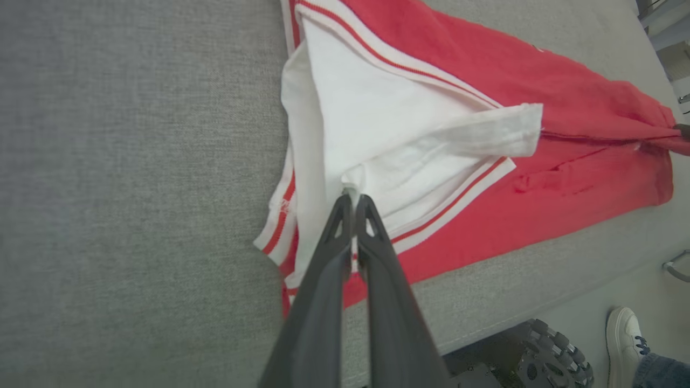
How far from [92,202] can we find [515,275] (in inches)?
9.28

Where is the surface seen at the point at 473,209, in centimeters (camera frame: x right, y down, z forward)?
(8.4, 1.6, 17.1)

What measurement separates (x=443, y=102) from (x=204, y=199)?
0.485 ft

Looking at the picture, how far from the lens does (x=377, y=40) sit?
0.15 m

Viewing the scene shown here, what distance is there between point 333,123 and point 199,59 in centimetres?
6.9

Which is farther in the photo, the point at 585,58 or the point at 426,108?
the point at 585,58

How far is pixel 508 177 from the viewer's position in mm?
185

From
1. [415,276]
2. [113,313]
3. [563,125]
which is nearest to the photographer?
[113,313]

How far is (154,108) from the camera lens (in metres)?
0.11

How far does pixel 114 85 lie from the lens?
0.11 m

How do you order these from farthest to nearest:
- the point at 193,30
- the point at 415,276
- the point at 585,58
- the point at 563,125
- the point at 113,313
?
the point at 585,58 → the point at 563,125 → the point at 415,276 → the point at 193,30 → the point at 113,313

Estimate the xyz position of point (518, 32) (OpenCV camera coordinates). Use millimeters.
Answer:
(154, -136, 227)

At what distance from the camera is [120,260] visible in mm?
99

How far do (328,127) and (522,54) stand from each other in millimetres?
187

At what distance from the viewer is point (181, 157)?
112mm

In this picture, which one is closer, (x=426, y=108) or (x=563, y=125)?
(x=426, y=108)

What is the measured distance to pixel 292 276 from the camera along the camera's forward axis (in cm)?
12.0

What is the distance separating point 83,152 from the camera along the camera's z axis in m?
0.10

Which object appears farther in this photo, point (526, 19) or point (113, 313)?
point (526, 19)

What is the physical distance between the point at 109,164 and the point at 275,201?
6.7 centimetres

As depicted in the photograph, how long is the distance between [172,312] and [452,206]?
150mm

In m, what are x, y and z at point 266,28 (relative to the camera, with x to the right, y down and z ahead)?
(-0.041, -0.082, 0.136)

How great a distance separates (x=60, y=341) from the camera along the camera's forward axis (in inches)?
3.51
